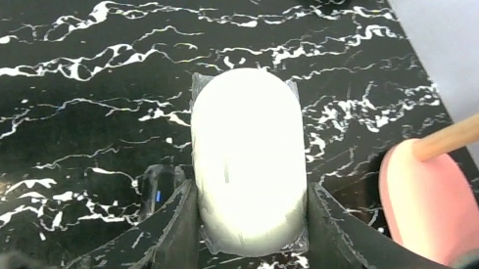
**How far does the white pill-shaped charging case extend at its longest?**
That's around 6.7 cm.

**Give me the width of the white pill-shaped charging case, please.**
Somewhere near 3.8 cm.

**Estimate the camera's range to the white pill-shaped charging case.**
Roughly 12.9 cm.

